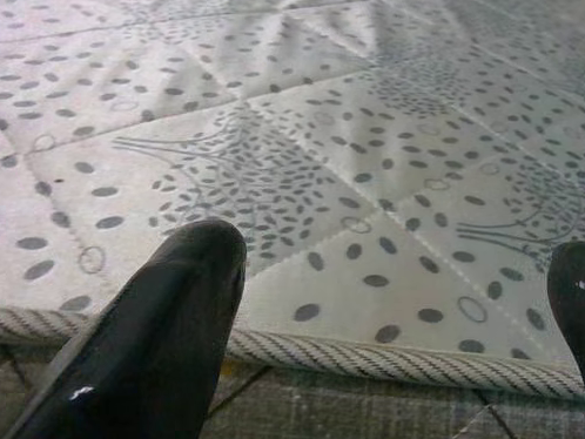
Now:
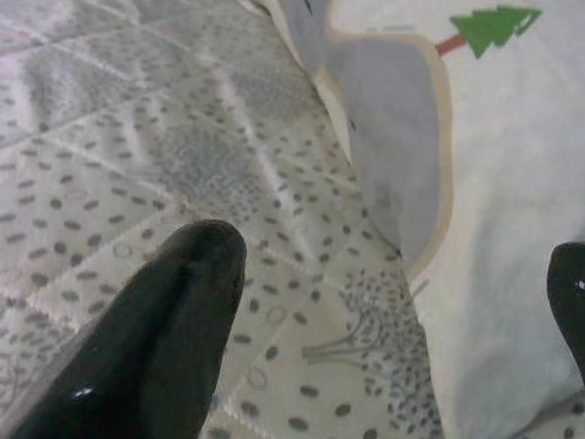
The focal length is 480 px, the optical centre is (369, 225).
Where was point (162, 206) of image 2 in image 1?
[582, 112]
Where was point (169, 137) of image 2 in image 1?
[566, 67]
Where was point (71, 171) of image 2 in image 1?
[504, 73]
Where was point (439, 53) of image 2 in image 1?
out of view
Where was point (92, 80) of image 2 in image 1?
[489, 17]
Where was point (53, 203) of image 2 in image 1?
[501, 91]
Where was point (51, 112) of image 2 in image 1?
[471, 32]
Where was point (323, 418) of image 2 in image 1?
out of view
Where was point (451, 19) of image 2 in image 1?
out of view
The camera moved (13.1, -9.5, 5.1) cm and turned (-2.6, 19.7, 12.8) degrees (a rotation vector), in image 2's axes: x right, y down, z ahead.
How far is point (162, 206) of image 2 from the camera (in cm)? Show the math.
Match in image 1: (582, 112)
Lens distortion: small
Without the rotation = (582, 112) rotated by (2.6, -19.7, -12.8) degrees = (377, 74)
Disparity in x = 377 - 162 = 215 px
Pixels from centre = 377 - 369 = 8 px
Depth = (focal length × move right - pixels from centre × move ahead) / disparity = (480 × 13.1 - 8 × 5.1) / 215 = (6288 - 40.8) / 215 = 6247.2 / 215 = 29.1 cm
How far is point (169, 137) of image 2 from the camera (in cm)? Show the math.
Match in image 1: (566, 67)
Lens distortion: small
Without the rotation = (566, 67) rotated by (2.6, -19.7, -12.8) degrees = (354, 33)
Disparity in x = 354 - 169 = 185 px
Pixels from centre = 354 - 369 = -15 px
Depth = (focal length × move right - pixels from centre × move ahead) / disparity = (480 × 13.1 - (-15) × 5.1) / 185 = (6288 - (-76.5)) / 185 = 6364.5 / 185 = 34.4 cm
